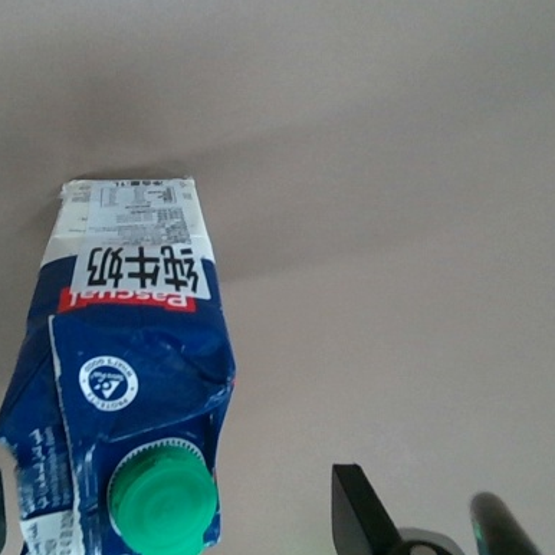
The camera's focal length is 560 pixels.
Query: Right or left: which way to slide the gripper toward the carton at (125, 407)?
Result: left
